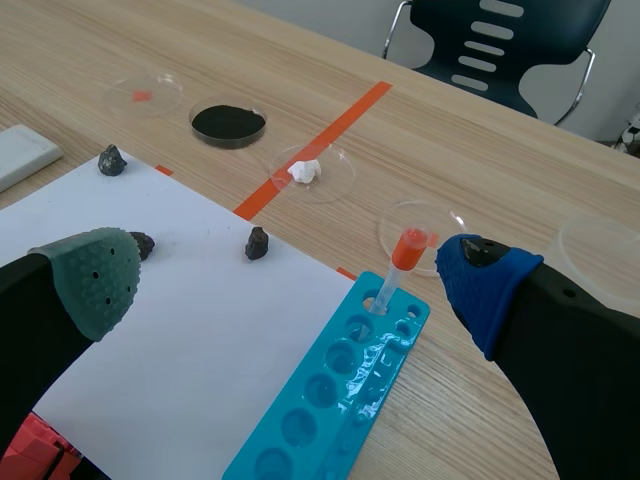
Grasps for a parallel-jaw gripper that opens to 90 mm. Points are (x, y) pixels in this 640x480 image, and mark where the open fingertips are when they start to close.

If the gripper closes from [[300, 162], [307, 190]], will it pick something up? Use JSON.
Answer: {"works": true}

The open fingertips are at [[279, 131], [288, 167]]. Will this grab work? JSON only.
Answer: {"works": false, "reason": "misses"}

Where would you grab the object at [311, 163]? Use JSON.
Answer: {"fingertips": [[282, 174], [325, 171]]}

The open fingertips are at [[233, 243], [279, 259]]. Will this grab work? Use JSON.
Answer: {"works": true}

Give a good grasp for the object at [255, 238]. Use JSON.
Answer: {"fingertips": [[237, 242], [278, 254]]}

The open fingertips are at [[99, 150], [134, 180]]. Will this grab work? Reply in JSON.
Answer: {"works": true}

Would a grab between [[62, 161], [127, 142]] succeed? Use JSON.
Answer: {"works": false, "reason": "misses"}

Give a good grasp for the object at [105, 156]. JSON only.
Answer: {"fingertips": [[88, 173], [136, 160]]}

